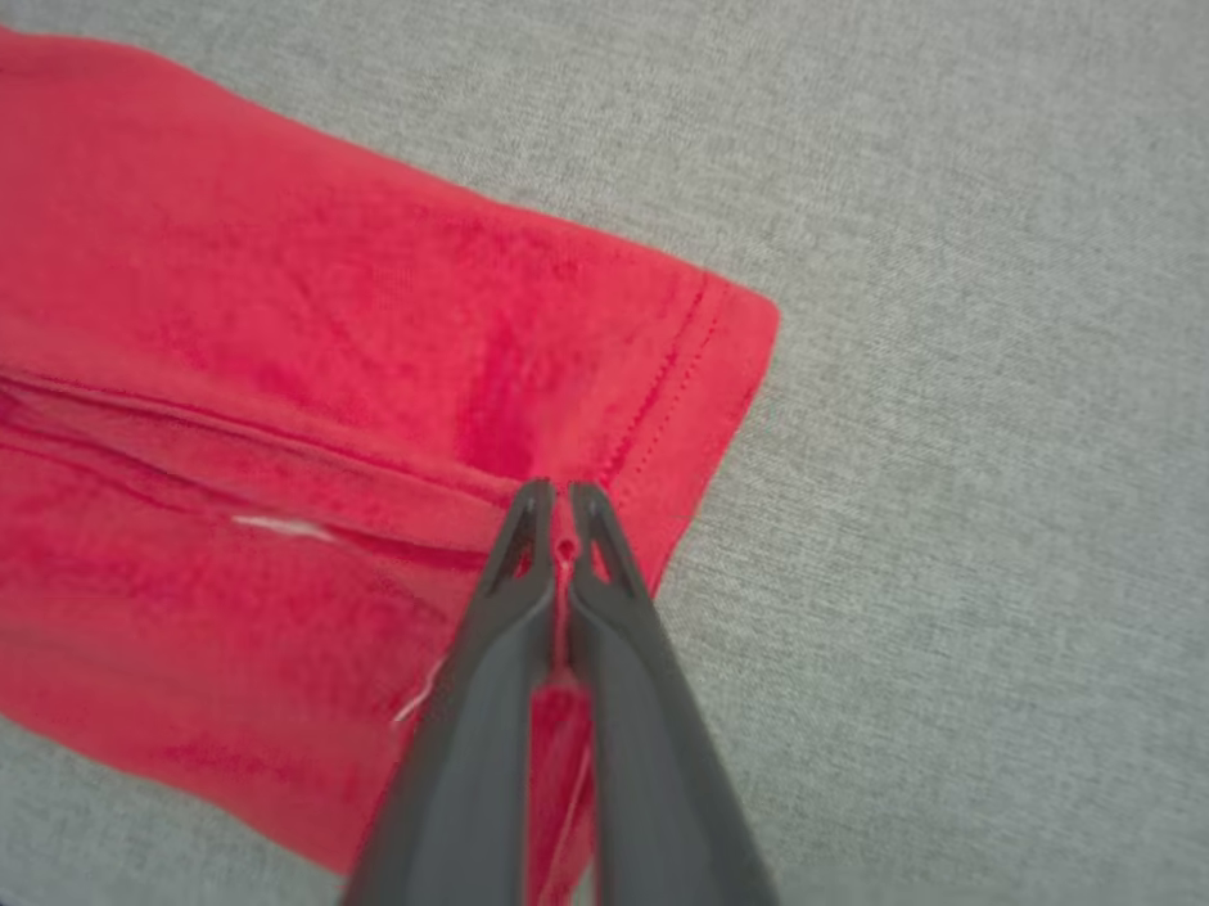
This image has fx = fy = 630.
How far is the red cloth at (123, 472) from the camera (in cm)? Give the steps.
Physical span ≈ 13.9 cm
Opposite edges: (25, 725), (265, 111)
Apparent span = √((265 − 25)² + (725 − 111)²) = 659 px
Depth = focal length × physical span / apparent span = 630 × 13.9 / 659 = 13.3 cm
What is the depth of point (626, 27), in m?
0.155
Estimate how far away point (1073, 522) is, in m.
0.134
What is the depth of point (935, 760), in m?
0.125
